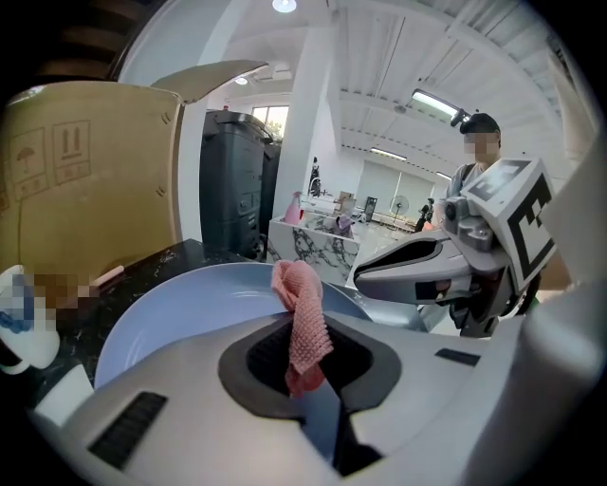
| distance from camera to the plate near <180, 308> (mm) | 120 |
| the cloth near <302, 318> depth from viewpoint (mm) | 85 |
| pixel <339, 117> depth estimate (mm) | 2510 |
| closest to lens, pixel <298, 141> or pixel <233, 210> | pixel <233, 210> |
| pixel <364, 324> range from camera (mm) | 73 |
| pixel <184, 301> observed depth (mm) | 127 |
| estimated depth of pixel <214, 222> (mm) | 690 |
